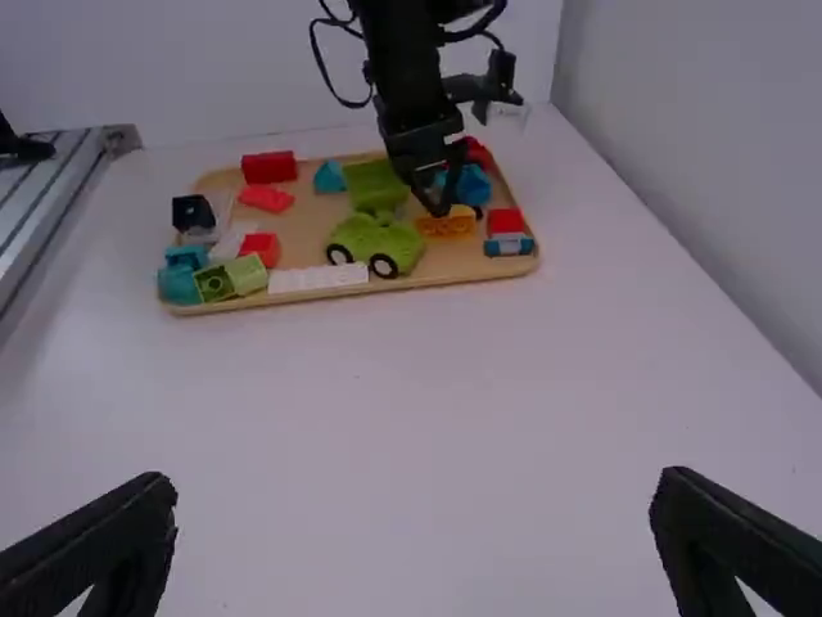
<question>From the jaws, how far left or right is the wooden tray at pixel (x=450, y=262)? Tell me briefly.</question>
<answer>Something like 3.5 centimeters right.</answer>
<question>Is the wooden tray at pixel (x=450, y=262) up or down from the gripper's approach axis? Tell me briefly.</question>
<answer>Shift down.</answer>
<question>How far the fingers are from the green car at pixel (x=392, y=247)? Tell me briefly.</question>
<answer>The green car at pixel (x=392, y=247) is 40.5 centimeters away.</answer>
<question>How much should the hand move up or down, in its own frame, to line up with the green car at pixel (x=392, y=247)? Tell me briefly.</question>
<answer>Move 8.2 centimeters down.</answer>
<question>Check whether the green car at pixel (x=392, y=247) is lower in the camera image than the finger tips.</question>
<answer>No.</answer>
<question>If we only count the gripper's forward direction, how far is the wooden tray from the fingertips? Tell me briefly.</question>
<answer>That'd be 40.9 centimeters.</answer>
